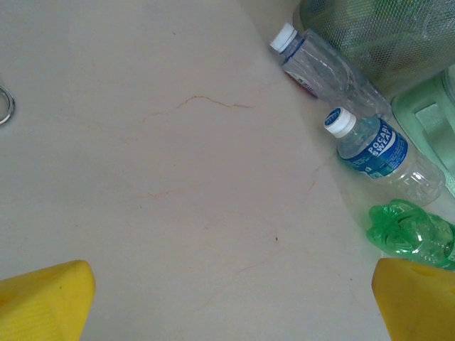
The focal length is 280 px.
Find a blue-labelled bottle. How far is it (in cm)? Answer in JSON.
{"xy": [372, 147], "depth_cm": 30.3}
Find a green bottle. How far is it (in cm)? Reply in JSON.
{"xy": [407, 232], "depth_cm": 27.6}
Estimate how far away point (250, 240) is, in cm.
24.2
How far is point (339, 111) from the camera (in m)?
0.313
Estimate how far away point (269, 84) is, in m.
0.338
